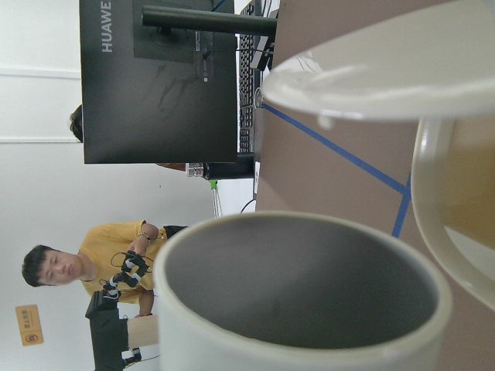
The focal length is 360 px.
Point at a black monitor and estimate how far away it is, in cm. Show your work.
Location: (160, 88)
Edge pixels: (82, 81), (235, 80)
Span in the image = sqrt((235 - 82)**2 + (81 - 80)**2) = 153 px
True span ~ 31.1 cm
Depth = focal length * true span / span in the image = 360 * 31.1 / 153 = 73.2 cm
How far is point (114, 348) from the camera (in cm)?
159.3
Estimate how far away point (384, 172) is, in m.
0.402
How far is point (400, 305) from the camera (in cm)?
12.4
